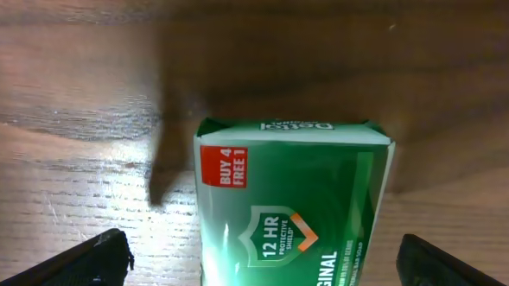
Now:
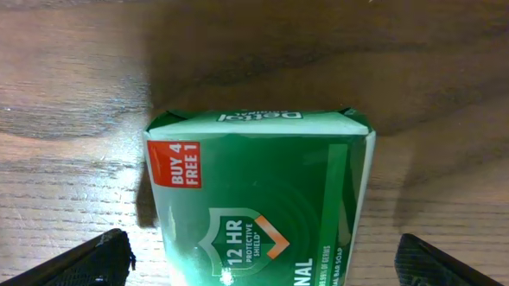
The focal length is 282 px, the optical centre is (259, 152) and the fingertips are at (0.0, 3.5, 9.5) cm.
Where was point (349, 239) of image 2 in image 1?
[368, 236]
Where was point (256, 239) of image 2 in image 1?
[289, 234]
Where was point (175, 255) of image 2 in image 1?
[214, 248]
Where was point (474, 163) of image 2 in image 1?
[473, 171]
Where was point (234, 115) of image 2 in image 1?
[271, 124]
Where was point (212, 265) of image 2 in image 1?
[248, 257]
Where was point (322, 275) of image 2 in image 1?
[344, 266]
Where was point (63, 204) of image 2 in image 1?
[97, 201]
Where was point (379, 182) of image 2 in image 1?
[389, 186]
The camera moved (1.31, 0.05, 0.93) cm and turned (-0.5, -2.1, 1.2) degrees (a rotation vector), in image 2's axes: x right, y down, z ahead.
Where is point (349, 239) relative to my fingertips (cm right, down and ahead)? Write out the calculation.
Match in image 1: (368, 236)
Lens distortion: small
Without the rotation = (368, 236) rotated by (0.5, 2.1, -1.2) degrees = (382, 232)
Disparity in x = 382 − 349 = 33 px
Pixels from centre = 382 − 259 = 123 px
Depth = (focal length × move right − pixels from centre × move ahead) / disparity = (282 × 1.31 − 123 × 0.93) / 33 = (369.42 − 114.39) / 33 = 255.03 / 33 = 7.7 cm
Right of the camera = (x − centre x) × depth / focal length = (349 − 259) × 7.7 / 282 = 2.5 cm
Down from the camera = (y − centre y) × depth / focal length = (239 − 152) × 7.7 / 282 = 2.4 cm
Offset = (right, down, depth) − fingertips = (2.5, 2.4, 7.7) − (0.0, 3.5, 9.5) = (2.5, -1.1, -1.8) cm
Is that point where the fingertips would close? maybe
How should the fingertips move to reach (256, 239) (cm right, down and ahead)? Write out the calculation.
Match in image 1: (289, 234)
Lens distortion: small
Without the rotation = (289, 234) rotated by (0.5, 2.1, -1.2) degrees = (301, 231)
Disparity in x = 301 − 256 = 45 px
Pixels from centre = 301 − 259 = 42 px
Depth = (focal length × move right − pixels from centre × move ahead) / disparity = (282 × 1.31 − 42 × 0.93) / 45 = (369.42 − 39.06) / 45 = 330.36 / 45 = 7.3 cm
Right of the camera = (x − centre x) × depth / focal length = (256 − 259) × 7.3 / 282 = -0.1 cm
Down from the camera = (y − centre y) × depth / focal length = (239 − 152) × 7.3 / 282 = 2.3 cm
Offset = (right, down, depth) − fingertips = (-0.1, 2.3, 7.3) − (0.0, 3.5, 9.5) = (-0.1, -1.2, -2.2) cm
Is that point where the fingertips would close? no
